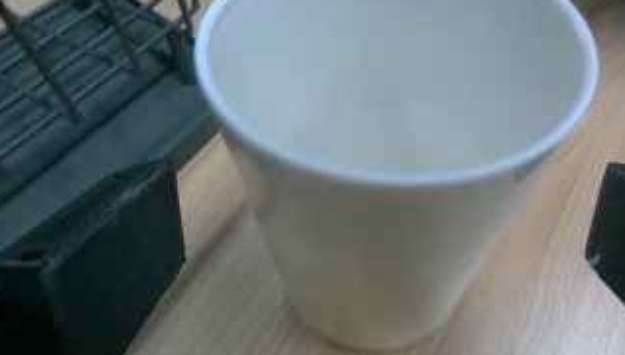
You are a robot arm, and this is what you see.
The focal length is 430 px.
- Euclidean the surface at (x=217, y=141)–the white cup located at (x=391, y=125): 10 centimetres
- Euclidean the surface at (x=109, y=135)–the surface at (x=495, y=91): 15 centimetres
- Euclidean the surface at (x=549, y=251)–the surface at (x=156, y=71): 18 centimetres
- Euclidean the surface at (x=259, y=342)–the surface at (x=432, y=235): 10 centimetres
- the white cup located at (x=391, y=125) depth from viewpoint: 13 centimetres
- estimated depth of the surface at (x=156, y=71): 20 centimetres
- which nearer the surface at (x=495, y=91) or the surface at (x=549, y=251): The surface at (x=495, y=91)
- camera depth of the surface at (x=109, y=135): 18 centimetres
